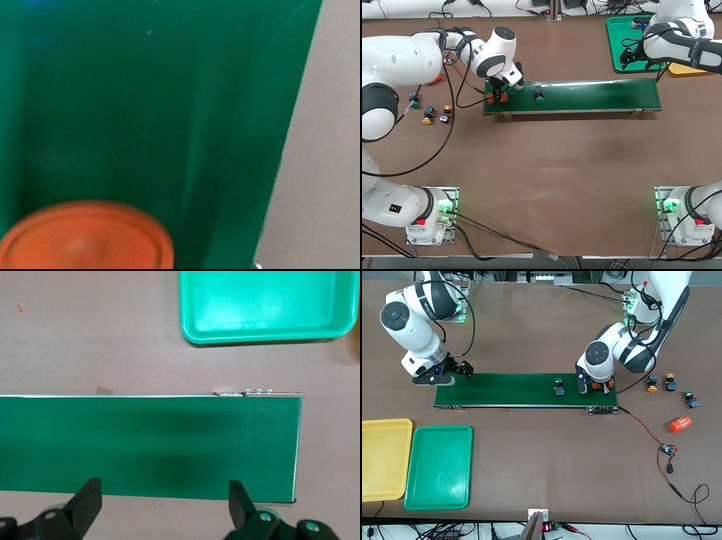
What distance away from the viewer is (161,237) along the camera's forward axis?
13.6 cm

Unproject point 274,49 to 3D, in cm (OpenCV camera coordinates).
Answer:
(2.7, -2.4, 14.6)

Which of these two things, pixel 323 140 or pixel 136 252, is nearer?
pixel 136 252

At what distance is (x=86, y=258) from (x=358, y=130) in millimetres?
169

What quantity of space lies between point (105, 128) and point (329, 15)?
12.9 centimetres

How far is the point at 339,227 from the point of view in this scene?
0.265 metres

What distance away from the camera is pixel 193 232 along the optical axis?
16.1 centimetres

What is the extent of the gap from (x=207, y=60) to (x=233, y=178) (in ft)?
0.128

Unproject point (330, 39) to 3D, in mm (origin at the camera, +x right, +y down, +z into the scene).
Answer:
(66, -42, 229)

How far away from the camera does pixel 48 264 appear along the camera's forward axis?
121mm

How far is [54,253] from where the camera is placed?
125mm

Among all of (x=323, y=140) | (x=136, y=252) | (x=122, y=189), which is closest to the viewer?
(x=136, y=252)

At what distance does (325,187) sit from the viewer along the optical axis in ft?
0.834

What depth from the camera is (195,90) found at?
5.70 inches

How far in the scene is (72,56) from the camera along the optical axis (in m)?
0.134

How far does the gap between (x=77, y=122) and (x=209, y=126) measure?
0.040 m

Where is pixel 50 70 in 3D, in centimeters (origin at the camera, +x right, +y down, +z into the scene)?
(-3.6, -1.8, 13.3)

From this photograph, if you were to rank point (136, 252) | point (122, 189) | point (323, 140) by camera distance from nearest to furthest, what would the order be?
1. point (136, 252)
2. point (122, 189)
3. point (323, 140)

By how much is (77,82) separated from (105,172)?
0.029 meters

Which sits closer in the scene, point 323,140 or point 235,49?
point 235,49

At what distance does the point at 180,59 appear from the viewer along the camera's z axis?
0.461 feet

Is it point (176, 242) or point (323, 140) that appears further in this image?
point (323, 140)
